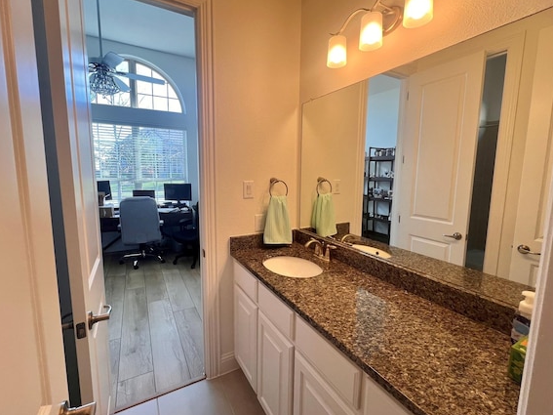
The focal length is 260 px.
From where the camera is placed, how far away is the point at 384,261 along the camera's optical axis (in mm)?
1335

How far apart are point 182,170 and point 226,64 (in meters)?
3.51

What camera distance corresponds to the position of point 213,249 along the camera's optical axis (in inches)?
66.6

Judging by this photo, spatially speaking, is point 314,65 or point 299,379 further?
point 314,65

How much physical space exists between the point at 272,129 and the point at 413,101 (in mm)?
860

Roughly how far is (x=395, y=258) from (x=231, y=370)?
1369 millimetres

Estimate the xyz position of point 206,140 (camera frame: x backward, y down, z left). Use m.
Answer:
(-1.56, -0.41, 0.42)

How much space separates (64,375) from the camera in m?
0.59

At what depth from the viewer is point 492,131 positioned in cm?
98

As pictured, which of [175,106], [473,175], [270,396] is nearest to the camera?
[473,175]

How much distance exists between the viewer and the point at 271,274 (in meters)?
1.37

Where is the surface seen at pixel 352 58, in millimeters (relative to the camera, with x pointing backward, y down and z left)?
(-1438, -822, -417)

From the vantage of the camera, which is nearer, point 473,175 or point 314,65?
point 473,175

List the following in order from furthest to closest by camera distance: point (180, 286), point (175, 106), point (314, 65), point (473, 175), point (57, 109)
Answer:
1. point (175, 106)
2. point (180, 286)
3. point (314, 65)
4. point (473, 175)
5. point (57, 109)

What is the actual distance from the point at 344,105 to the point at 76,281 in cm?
157

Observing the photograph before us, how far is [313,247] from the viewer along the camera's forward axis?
1819mm

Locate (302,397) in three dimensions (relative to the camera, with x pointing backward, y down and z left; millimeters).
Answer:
(-1079, 766, -105)

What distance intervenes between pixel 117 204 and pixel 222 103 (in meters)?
3.66

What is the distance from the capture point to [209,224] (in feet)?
5.42

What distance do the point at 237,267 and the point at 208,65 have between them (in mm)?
1230

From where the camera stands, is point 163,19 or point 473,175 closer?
point 473,175

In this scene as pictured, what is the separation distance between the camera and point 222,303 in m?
1.79

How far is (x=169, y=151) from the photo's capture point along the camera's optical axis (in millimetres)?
4616
